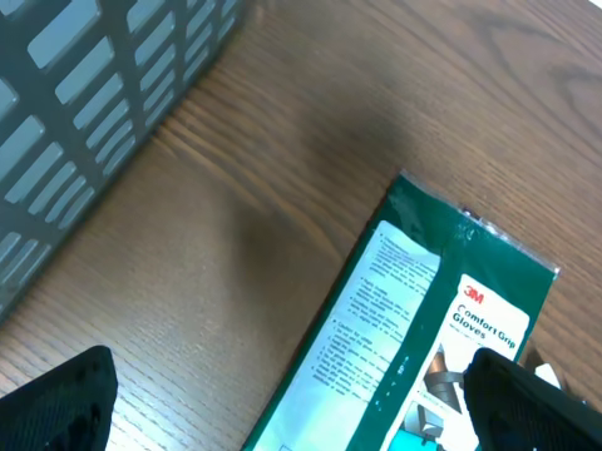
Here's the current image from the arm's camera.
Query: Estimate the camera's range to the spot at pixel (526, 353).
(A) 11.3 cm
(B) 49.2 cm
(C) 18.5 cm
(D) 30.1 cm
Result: D
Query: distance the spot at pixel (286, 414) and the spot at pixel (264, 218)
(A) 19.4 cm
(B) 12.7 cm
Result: B
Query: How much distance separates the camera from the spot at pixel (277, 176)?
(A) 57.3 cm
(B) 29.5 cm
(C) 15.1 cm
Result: B
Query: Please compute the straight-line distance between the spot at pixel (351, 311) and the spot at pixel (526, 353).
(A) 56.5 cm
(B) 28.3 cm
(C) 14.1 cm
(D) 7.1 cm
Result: C
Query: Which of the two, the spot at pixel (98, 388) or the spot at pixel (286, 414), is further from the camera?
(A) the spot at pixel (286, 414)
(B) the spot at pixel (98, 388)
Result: A
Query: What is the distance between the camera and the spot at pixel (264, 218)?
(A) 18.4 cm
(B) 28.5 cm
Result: B
